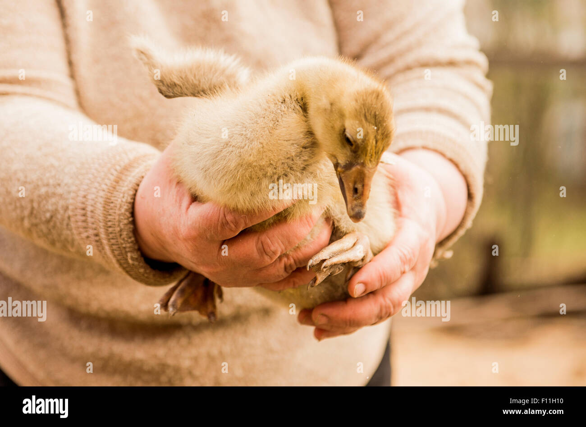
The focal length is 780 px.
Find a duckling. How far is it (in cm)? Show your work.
Position in the image: (277, 150)
Opposite edges: (142, 37), (371, 255)
Apparent size = √((371 − 142)² + (255 − 37)²) = 316 px
True size ≈ 22.0 cm
Distance = focal length × true size ÷ apparent size = 780 × 22.0 ÷ 316 = 54.3 cm
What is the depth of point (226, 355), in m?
0.701
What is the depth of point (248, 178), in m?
0.531
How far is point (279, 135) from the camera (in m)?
0.531
